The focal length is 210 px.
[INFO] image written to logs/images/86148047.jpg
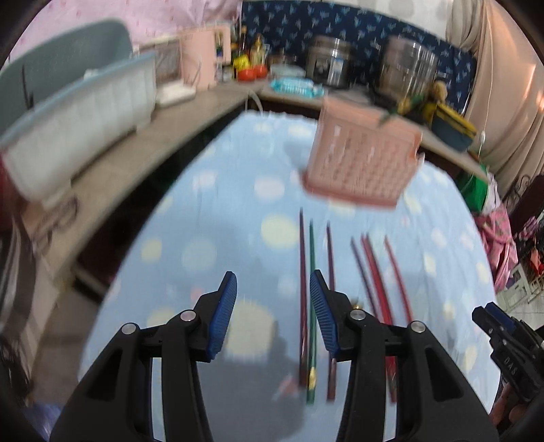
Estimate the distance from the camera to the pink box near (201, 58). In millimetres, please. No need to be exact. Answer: roughly 514 mm
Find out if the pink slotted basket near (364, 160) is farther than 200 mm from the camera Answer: yes
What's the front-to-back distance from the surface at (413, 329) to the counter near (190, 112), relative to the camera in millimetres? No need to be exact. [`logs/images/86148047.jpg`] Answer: roughly 385 mm
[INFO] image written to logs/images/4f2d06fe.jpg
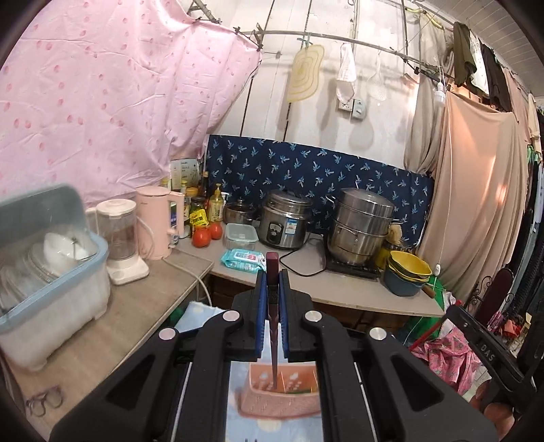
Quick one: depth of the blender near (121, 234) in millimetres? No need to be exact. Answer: roughly 503 mm
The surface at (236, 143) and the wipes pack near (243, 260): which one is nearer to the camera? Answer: the wipes pack near (243, 260)
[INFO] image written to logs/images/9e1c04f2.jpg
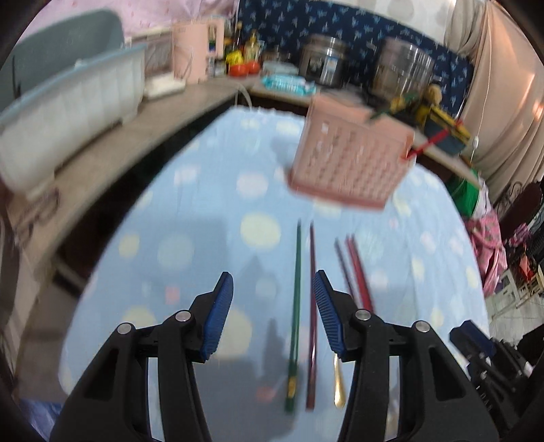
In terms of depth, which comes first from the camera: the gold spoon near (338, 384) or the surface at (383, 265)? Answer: the gold spoon near (338, 384)
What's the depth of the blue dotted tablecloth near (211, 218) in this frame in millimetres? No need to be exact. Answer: roughly 272 mm
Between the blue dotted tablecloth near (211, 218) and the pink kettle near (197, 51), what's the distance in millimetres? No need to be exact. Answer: roughly 625 mm
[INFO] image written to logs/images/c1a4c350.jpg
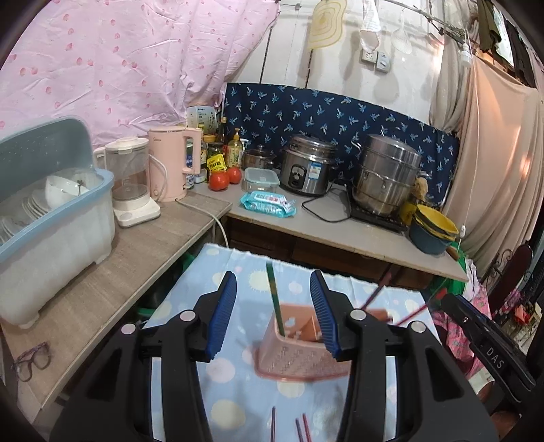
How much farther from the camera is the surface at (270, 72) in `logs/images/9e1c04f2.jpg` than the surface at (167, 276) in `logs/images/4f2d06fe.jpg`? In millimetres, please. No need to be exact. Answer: 114 mm
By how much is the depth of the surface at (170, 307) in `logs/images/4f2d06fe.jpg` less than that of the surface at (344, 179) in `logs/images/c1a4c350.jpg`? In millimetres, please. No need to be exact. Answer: 690 mm
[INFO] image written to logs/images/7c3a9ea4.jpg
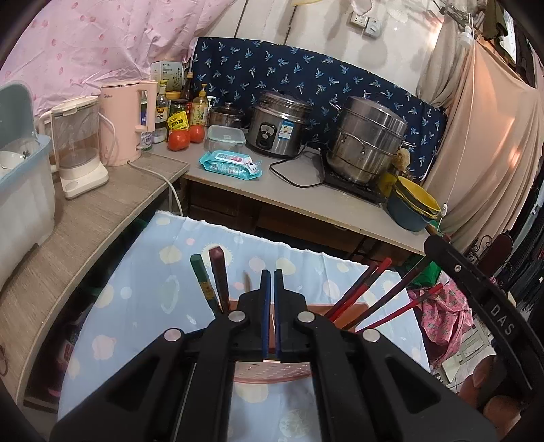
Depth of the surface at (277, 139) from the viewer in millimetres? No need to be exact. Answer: roughly 788 mm
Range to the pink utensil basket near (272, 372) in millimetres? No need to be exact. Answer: roughly 196 mm
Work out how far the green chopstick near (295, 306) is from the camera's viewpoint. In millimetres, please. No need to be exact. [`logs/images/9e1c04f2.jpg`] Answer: roughly 216 mm
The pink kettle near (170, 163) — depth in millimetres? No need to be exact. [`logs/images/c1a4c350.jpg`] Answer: roughly 588 mm
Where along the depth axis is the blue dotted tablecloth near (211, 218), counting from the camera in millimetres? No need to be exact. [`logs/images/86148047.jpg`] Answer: roughly 288 mm
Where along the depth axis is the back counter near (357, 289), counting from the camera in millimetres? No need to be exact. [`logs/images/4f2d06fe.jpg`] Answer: roughly 795 mm
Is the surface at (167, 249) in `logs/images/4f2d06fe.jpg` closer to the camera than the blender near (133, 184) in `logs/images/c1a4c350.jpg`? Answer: no
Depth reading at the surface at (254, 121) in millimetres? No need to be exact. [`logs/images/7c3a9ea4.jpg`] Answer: roughly 781 mm
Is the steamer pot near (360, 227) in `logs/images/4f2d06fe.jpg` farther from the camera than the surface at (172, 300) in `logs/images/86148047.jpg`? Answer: yes
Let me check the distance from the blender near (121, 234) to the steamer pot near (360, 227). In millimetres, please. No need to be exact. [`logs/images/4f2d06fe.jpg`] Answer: roughly 891 mm
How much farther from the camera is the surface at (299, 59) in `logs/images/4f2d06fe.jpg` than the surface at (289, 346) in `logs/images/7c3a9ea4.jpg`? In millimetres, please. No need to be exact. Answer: 869 mm
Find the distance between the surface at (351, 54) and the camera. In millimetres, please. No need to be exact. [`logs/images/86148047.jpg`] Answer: roughly 702 mm
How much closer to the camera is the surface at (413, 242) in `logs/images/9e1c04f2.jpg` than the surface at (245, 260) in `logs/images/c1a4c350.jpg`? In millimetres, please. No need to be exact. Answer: 230 mm
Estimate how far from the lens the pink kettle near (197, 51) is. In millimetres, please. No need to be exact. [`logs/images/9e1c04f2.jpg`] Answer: roughly 493 mm
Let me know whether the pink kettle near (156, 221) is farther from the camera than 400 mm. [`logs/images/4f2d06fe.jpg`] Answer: yes
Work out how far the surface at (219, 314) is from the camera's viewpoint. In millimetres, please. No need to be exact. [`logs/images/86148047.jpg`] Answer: roughly 81 mm
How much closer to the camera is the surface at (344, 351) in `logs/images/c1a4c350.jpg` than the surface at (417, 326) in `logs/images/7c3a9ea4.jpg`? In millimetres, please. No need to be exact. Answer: 325 mm
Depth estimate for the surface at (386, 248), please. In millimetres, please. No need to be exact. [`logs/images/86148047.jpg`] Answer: roughly 282 mm
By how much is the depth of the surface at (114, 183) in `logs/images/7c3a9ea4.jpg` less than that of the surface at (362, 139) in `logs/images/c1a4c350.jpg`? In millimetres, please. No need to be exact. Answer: 596 mm
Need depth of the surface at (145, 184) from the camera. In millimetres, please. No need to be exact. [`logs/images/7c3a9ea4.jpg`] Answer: roughly 449 mm
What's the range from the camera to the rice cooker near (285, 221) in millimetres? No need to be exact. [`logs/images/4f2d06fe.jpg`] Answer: roughly 966 mm
